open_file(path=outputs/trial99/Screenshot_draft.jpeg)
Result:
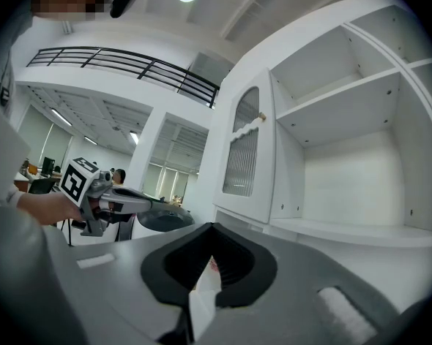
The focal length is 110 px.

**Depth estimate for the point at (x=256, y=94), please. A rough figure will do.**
Roughly 42 cm

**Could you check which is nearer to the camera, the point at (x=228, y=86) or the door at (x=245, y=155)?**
The door at (x=245, y=155)

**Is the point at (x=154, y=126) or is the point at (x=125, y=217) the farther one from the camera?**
The point at (x=154, y=126)

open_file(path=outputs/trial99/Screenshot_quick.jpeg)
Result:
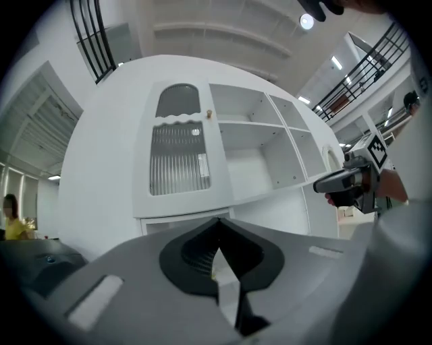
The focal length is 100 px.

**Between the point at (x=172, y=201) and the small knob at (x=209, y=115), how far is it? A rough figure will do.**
Roughly 32 cm

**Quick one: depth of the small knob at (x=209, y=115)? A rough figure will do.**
Roughly 35 cm

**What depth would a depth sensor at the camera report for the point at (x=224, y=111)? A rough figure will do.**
Roughly 69 cm

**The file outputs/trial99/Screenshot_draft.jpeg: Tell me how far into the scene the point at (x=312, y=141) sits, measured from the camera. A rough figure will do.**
Roughly 35 cm

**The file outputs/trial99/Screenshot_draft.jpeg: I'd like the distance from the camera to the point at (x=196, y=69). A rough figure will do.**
Roughly 249 cm

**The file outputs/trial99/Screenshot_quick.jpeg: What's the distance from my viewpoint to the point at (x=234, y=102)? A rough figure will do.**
Roughly 62 cm

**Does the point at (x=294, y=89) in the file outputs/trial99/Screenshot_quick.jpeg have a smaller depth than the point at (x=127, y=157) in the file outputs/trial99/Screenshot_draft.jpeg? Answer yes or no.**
Yes

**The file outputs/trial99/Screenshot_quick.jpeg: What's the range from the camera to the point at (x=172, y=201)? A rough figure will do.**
Roughly 26 cm

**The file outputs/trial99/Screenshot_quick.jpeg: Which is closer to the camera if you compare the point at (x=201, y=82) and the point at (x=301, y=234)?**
The point at (x=201, y=82)

